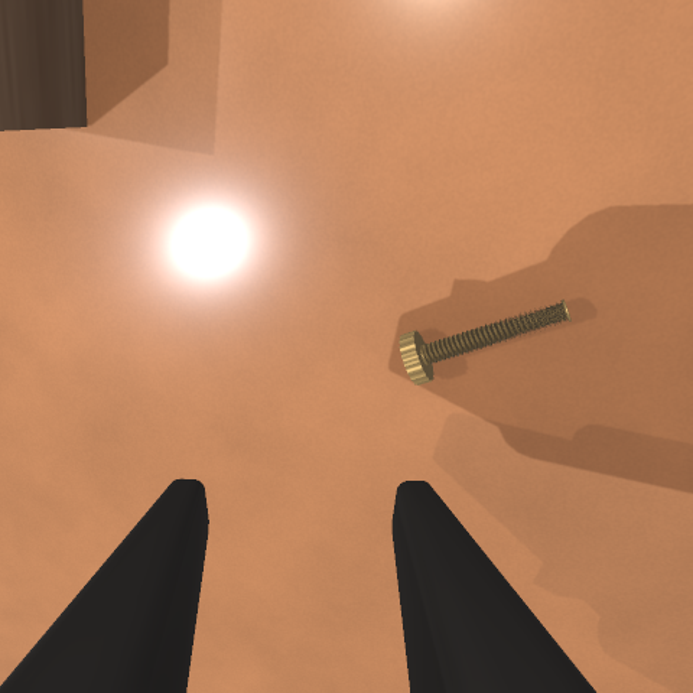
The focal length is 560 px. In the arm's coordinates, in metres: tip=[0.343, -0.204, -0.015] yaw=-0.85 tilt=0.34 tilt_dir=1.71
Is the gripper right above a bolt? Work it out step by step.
Bolt: pixel (428, 352)
Going straight down, the gripper lands at: (356, 384)
Error right in the image ≈ 0.018 m
Error up in the image ≈ 0.014 m
Image right, in the arm's axes = (cos(yaw), sin(yaw)) = (cos(-0.85), sin(-0.85)) = (0.660, -0.751)
Image up, in the arm's axes = (-sin(yaw), cos(yaw)) = (0.751, 0.660)
Move = error right × image right + error up × image up = 0.018 × (0.660, -0.751) + 0.014 × (0.751, 0.660) = (0.022, -0.004) m
Target = tip + move = (0.343, -0.204) + (0.022, -0.004) = (0.365, -0.208) m
Length of the move = √(0.022² + (-0.004)²) = 0.022 m
Lined up (within 0.02 m)? 0.022 ≥ 0.02, so no
